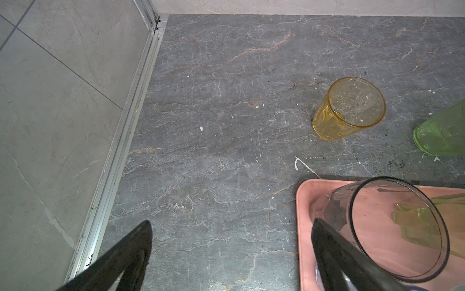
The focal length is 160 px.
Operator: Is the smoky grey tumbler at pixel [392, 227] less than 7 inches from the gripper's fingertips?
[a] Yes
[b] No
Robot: [b]
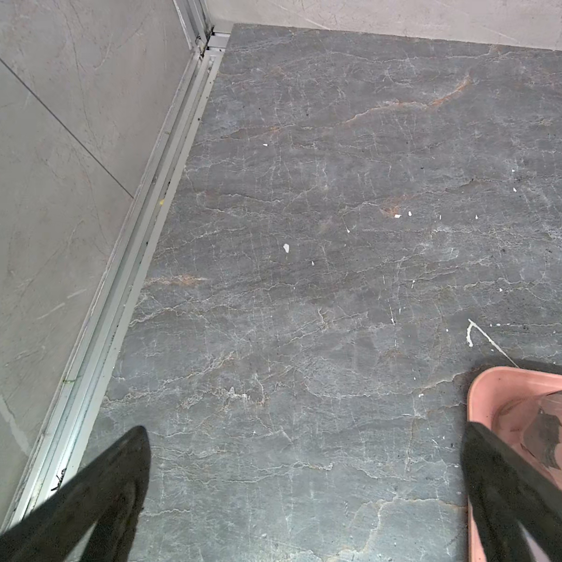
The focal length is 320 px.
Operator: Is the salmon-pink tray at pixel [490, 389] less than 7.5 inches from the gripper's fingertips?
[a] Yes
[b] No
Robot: [b]
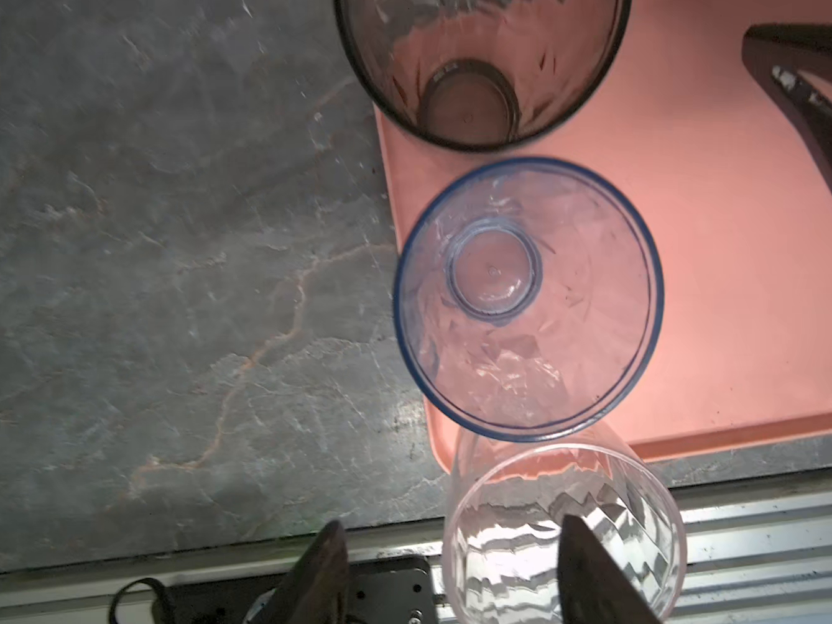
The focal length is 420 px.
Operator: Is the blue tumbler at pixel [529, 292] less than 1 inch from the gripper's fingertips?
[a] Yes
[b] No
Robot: [b]
